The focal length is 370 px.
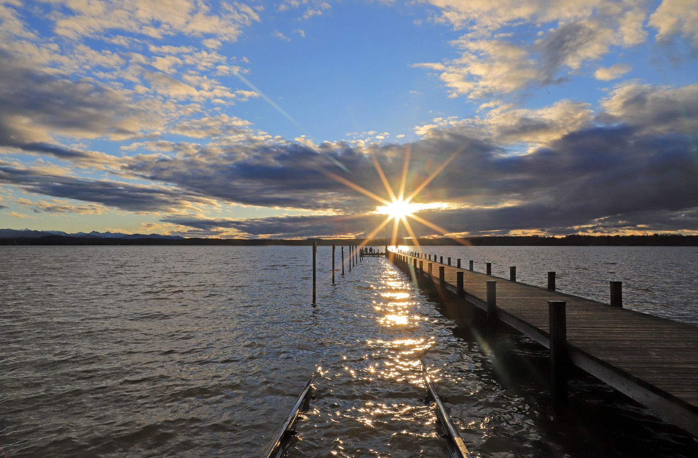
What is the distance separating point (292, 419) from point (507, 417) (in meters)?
3.75

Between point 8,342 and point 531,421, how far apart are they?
1594 cm

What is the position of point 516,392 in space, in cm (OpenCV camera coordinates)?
(350, 341, 765)

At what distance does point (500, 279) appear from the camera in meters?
18.2

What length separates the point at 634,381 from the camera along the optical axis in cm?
484

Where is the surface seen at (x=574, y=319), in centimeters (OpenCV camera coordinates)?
(537, 216, 873)

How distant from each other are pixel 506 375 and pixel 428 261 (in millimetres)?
25452

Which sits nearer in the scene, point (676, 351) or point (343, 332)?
point (676, 351)

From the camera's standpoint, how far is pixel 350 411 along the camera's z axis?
6.55 metres

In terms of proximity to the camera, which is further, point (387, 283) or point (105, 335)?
point (387, 283)

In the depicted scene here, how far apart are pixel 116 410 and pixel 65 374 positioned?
341 centimetres

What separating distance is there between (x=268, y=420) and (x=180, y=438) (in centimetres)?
139

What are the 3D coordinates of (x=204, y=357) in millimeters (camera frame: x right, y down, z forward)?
(-3982, 3544, 10102)

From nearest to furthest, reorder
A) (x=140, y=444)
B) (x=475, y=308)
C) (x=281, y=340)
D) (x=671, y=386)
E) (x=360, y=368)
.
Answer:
(x=671, y=386)
(x=140, y=444)
(x=360, y=368)
(x=281, y=340)
(x=475, y=308)

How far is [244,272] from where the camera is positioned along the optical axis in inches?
1706

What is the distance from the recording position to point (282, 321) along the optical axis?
1488 cm

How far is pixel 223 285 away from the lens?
29016 mm

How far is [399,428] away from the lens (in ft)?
19.3

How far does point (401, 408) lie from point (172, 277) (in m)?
35.9

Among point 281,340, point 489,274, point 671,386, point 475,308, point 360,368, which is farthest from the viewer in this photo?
point 489,274

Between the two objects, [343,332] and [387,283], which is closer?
[343,332]

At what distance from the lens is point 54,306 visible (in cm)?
1964

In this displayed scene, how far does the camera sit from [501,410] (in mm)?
6703
